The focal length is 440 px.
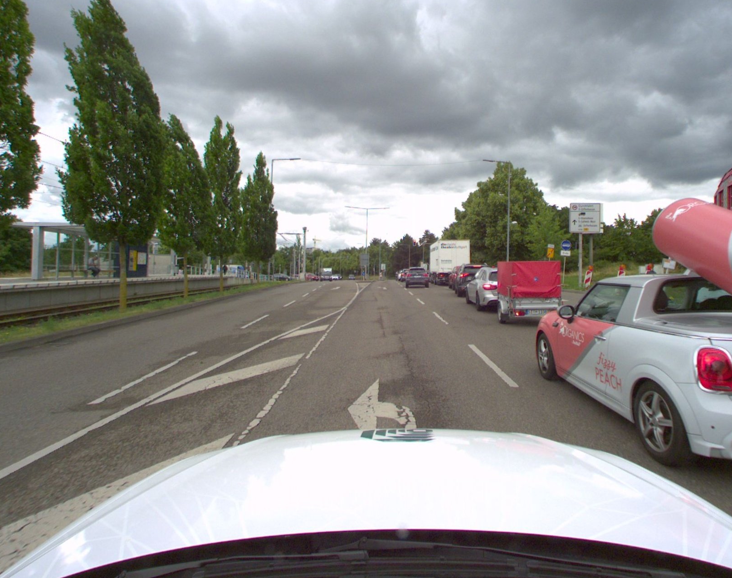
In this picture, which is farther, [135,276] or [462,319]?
[135,276]

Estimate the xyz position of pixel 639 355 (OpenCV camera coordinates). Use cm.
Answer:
(224, 54, 350)

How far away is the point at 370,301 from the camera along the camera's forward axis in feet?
61.8

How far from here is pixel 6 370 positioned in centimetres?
705

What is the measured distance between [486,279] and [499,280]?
1516mm

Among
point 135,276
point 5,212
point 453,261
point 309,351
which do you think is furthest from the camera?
point 453,261

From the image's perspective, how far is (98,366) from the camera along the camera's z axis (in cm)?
721

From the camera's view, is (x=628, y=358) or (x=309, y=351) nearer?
(x=628, y=358)

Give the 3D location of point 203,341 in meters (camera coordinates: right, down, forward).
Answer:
(-3.28, 1.03, 9.25)

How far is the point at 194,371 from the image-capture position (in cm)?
666

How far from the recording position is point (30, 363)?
24.2 ft

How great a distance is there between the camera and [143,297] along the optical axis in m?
25.8

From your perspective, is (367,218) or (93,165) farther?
(367,218)

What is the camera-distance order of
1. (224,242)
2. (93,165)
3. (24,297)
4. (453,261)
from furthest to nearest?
1. (453,261)
2. (224,242)
3. (24,297)
4. (93,165)

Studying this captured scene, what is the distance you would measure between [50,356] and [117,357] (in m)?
1.20

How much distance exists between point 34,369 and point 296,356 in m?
3.85

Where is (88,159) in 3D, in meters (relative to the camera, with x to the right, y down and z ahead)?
(-8.17, -3.80, 13.30)

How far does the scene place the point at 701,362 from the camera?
296cm

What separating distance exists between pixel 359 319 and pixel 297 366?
564 cm

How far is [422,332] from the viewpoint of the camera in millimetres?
9960

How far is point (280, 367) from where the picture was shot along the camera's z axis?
6.85 m

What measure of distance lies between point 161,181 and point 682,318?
15.4 metres

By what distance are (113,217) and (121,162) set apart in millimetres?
2346
